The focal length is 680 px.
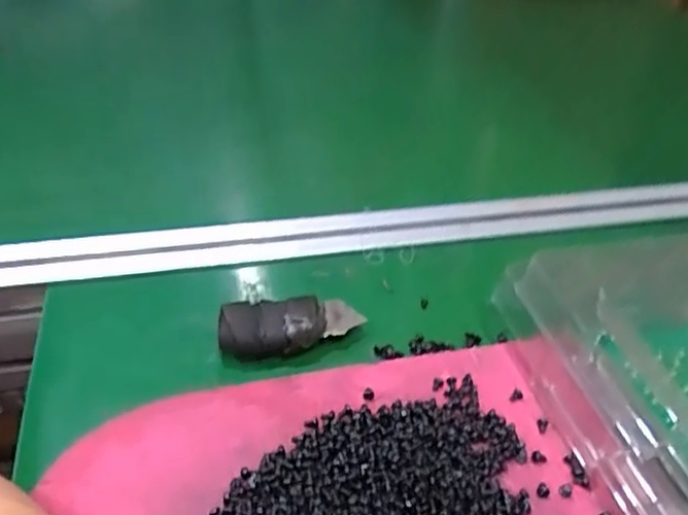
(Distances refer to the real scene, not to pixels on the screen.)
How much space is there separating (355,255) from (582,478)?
181mm

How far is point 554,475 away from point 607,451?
2.5 cm

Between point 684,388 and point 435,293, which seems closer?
point 684,388

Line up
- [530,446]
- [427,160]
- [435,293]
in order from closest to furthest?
[530,446] < [435,293] < [427,160]

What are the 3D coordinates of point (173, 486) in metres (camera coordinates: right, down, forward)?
(-0.067, 0.090, 0.267)

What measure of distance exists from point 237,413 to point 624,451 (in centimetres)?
16.2

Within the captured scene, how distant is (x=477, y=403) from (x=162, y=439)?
5.49 inches

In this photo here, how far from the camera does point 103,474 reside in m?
0.269

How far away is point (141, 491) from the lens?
0.263m

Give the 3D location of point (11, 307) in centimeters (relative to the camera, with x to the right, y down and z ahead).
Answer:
(-19.0, 2.9, 38.9)

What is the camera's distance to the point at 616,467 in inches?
10.61

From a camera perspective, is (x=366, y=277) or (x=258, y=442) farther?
(x=366, y=277)

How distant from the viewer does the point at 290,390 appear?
0.311m

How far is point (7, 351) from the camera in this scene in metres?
0.410

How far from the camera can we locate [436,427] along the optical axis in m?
0.292

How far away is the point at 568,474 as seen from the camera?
28.5 centimetres

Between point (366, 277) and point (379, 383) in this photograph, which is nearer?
point (379, 383)

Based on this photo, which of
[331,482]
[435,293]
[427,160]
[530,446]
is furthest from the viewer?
[427,160]

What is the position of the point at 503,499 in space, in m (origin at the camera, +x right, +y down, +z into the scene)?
(0.063, 0.096, 0.269)

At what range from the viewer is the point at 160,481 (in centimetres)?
26.8

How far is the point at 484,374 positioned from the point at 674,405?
0.082 m

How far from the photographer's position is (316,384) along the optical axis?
0.315m

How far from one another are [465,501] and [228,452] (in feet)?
0.322
